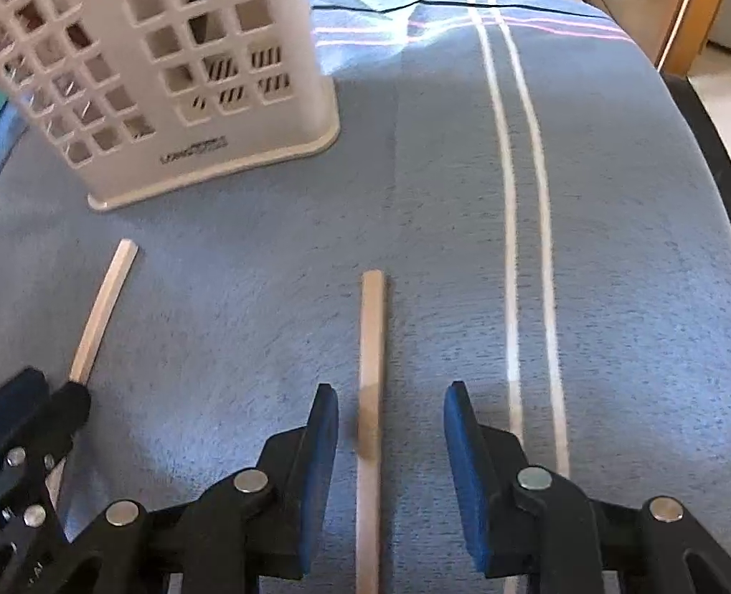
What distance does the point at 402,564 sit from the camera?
112 millimetres

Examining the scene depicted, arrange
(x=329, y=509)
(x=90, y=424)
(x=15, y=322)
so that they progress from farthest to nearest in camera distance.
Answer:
(x=15, y=322), (x=90, y=424), (x=329, y=509)

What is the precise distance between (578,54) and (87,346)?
0.28 metres

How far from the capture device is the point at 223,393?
14.5 cm

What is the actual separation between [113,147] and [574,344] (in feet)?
0.67

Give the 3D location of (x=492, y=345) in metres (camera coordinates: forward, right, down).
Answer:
(0.140, 0.041, 0.016)

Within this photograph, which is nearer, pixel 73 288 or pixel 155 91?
pixel 155 91

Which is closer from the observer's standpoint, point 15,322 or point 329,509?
point 329,509

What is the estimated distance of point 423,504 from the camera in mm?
120

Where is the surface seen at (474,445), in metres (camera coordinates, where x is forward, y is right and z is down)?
(0.092, 0.024, 0.033)

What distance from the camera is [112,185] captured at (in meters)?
0.19

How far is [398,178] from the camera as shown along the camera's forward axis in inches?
6.89

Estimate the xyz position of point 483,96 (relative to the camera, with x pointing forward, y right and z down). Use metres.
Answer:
(0.184, 0.054, -0.093)

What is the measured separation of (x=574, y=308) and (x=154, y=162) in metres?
0.19

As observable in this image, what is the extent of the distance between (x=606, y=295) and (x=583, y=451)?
5.5 cm

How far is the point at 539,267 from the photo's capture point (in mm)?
148

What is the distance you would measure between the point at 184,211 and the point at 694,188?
224mm

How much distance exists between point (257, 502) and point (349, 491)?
0.06m

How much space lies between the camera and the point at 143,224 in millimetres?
187

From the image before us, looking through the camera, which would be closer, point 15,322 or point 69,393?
point 69,393

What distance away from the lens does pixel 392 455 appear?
0.422 ft

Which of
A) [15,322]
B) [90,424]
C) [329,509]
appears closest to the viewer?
[329,509]

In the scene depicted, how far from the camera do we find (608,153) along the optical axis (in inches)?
6.29
